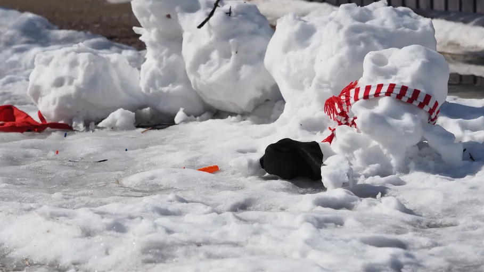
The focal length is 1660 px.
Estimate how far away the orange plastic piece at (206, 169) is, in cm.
828.9
